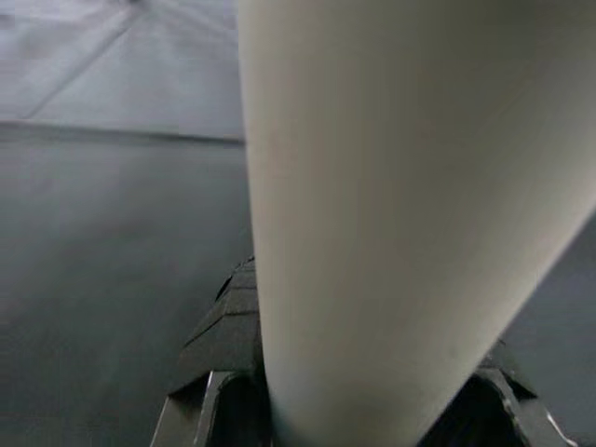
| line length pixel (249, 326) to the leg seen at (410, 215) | 33 millimetres |
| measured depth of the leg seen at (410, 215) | 55 millimetres |
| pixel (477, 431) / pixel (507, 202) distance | 38 millimetres |
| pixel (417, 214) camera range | 54 millimetres |
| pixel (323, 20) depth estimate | 52 millimetres |
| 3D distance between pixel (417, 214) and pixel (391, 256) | 7 millimetres |
